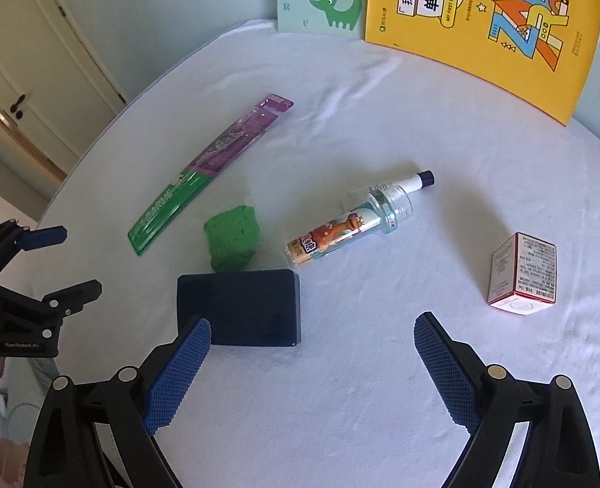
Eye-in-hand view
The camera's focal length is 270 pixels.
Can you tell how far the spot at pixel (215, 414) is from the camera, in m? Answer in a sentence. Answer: The spot at pixel (215, 414) lies at roughly 0.166 meters from the camera.
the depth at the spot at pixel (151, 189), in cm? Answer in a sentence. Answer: Looking through the camera, the spot at pixel (151, 189) is about 27.2 centimeters away.
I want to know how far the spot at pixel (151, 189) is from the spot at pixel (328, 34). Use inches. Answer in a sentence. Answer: The real-world distance between the spot at pixel (151, 189) and the spot at pixel (328, 34) is approximately 14.3 inches.
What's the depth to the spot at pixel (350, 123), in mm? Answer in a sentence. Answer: The distance between the lens and the spot at pixel (350, 123) is 251 millimeters.
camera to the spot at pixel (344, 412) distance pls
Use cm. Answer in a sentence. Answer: The camera is separated from the spot at pixel (344, 412) by 15.3 centimeters.
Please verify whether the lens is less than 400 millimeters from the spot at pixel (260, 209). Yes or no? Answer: yes
